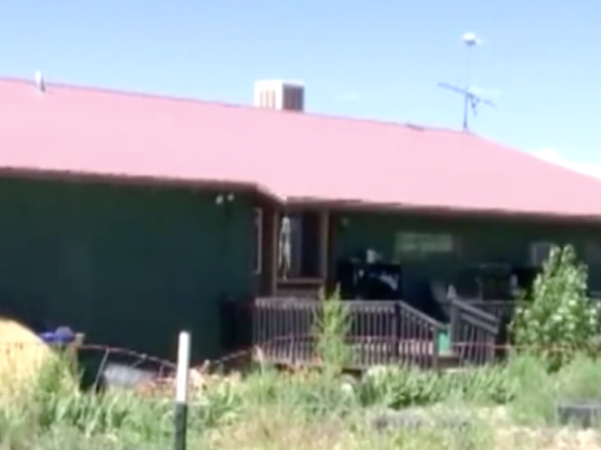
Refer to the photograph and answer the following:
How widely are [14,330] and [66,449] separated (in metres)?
8.07

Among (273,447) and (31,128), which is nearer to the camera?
(273,447)

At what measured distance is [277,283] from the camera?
24.5 m

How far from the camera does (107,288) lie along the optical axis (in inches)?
865

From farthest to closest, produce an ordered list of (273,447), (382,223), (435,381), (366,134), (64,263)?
1. (366,134)
2. (382,223)
3. (64,263)
4. (435,381)
5. (273,447)

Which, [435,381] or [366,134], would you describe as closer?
[435,381]

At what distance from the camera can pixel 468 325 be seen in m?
22.2

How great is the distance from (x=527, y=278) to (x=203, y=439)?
14267 mm

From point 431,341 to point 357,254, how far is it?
4.39 m

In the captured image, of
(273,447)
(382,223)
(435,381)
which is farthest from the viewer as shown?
(382,223)

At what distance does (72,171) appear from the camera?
2088cm

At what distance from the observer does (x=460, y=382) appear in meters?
18.3

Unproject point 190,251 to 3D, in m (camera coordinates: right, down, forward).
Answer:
(-1.44, 0.34, 23.05)

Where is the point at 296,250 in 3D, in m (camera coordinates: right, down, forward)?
(-0.06, 0.36, 25.02)

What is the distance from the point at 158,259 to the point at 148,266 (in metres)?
0.21

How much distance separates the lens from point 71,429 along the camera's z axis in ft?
44.3

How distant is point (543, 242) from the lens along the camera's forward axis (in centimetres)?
2835

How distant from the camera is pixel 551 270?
2199 cm

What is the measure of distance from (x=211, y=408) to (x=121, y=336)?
23.4 feet

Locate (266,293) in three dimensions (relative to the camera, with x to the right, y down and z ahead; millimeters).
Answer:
(-472, 952, 24499)

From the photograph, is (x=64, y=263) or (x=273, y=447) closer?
(x=273, y=447)

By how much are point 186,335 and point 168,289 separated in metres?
12.0

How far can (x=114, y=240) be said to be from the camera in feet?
72.3
